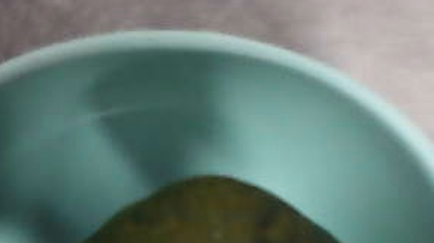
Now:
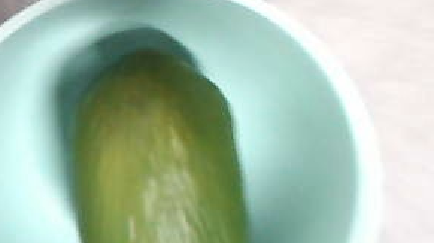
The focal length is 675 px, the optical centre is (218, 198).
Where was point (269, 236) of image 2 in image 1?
out of view
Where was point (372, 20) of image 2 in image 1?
out of view
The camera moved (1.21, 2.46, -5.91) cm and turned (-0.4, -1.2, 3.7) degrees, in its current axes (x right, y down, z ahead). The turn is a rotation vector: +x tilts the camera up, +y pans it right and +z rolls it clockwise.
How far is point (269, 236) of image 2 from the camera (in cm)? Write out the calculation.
In image 1: out of view, so can't triangulate
Estimated depth ~ 21.9 cm
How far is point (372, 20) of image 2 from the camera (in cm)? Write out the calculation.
In image 1: out of view, so can't triangulate
Estimated depth ~ 23.2 cm
